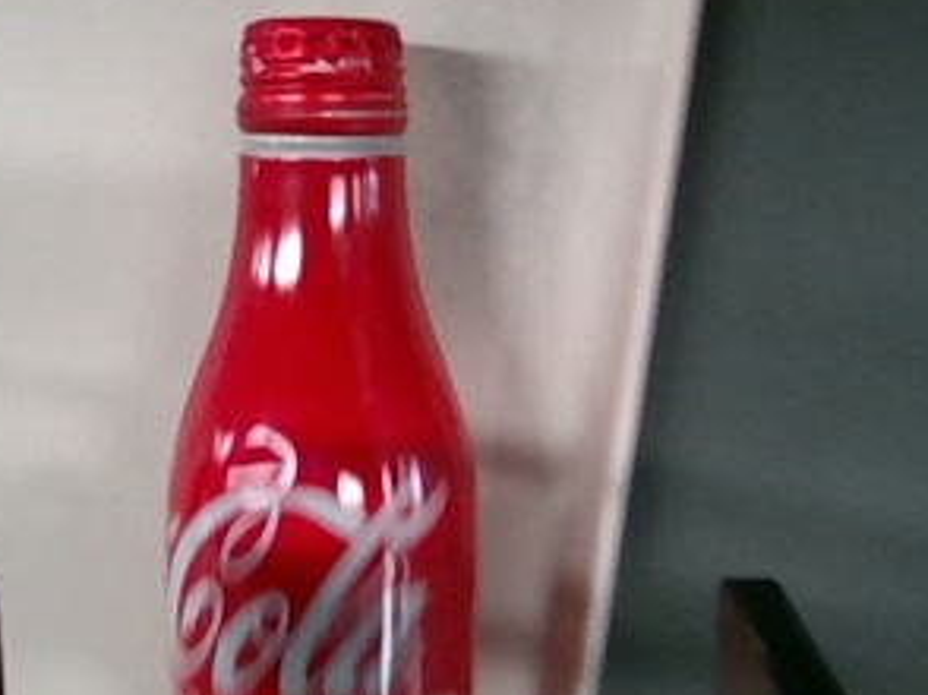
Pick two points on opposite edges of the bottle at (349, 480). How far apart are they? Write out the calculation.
Real size ≈ 4.9 cm
Edges: (172, 480), (475, 480)
Apparent size = 475 - 172 = 303 px
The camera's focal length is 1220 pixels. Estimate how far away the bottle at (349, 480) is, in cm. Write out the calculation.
Distance = focal length × real size / apparent size = 1220 × 4.9 / 303 = 19.7 cm
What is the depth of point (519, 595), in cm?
23.8
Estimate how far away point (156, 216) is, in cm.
24.4
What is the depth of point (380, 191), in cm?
19.8
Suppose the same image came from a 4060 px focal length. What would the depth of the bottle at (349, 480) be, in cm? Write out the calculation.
Distance = focal length × real size / apparent size = 4060 × 4.9 / 303 = 65.7 cm
